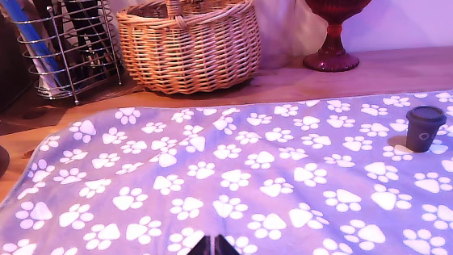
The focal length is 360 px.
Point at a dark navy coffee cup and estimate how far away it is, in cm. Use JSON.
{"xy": [426, 119], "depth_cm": 36.6}
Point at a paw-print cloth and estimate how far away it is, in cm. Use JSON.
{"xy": [312, 186], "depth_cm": 35.7}
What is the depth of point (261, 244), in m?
0.30
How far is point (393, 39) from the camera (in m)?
0.66
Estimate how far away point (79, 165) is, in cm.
43.0
